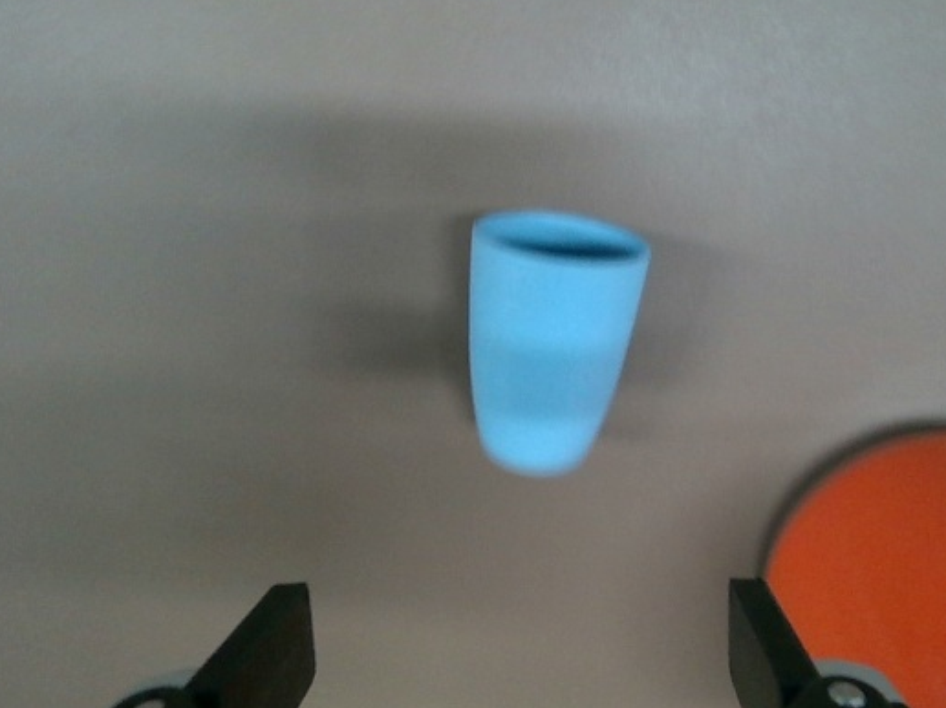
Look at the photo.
**what is distance of the small light-blue tapered plastic cup to the camera**
around 0.279 metres

**What's your best estimate of how long the small light-blue tapered plastic cup is?**
around 0.122 metres

**How much jaw opening does the small light-blue tapered plastic cup require?**
around 0.069 metres

